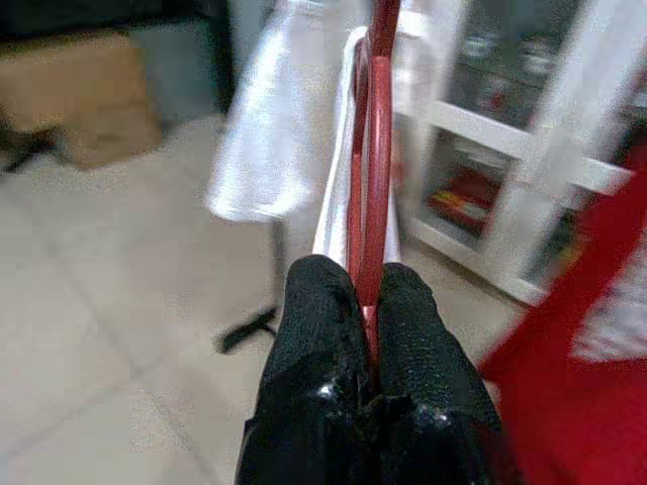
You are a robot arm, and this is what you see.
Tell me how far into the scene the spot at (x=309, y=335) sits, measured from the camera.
Looks like 2.6in.
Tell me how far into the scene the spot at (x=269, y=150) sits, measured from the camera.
Looks like 19.4in.
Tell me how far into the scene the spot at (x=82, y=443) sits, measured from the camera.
Looks like 32.6in.
